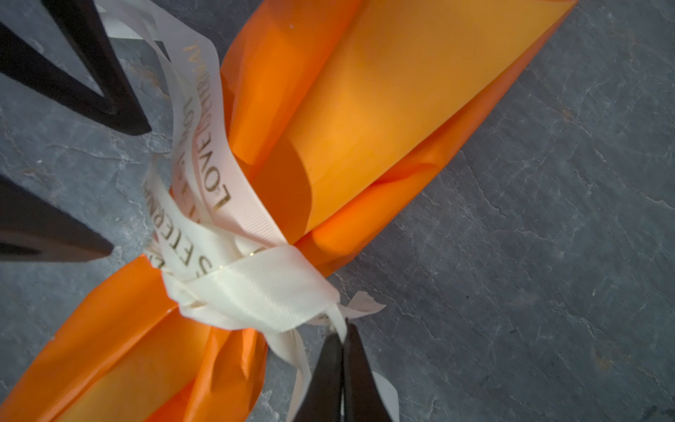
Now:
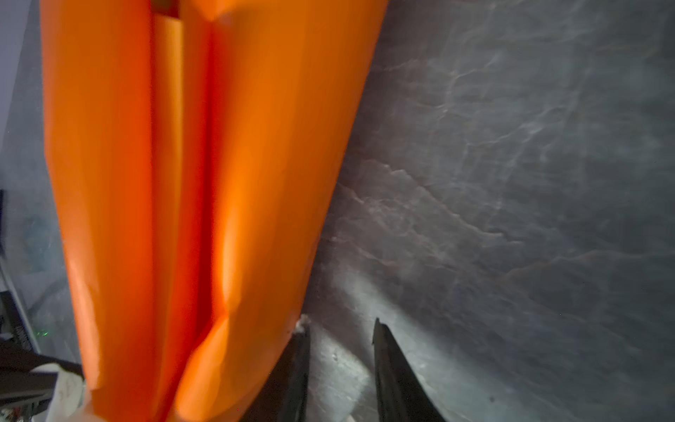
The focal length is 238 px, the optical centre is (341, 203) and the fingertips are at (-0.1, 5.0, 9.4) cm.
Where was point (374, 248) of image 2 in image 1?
[429, 191]
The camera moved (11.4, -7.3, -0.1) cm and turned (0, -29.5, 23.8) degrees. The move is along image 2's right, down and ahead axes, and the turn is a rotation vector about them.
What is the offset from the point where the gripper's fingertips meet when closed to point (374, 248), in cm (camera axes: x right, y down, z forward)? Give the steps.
In image 1: (429, 191)
Lens distortion: small
With the camera's turn undone = (429, 191) rotated by (0, 29.5, -23.8) degrees = (596, 104)
Disparity in x = 596 - 374 = 222 px
Pixels from centre = 596 - 341 = 255 px
Depth = (focal length * move right - pixels from centre * move ahead) / disparity = (238 * 11.4 - 255 * (-0.1)) / 222 = (2713.2 - (-25.5)) / 222 = 2738.7 / 222 = 12.3 cm
Right of the camera = (x - centre x) * depth / focal length = (374 - 341) * 12.3 / 238 = 1.7 cm
Down from the camera = (y - centre y) * depth / focal length = (248 - 203) * 12.3 / 238 = 2.3 cm
Offset = (right, down, depth) - fingertips = (1.7, 2.3, 12.3) - (-0.1, 5.0, 9.4) = (1.8, -2.7, 2.9) cm
Is that point where the fingertips would close? no
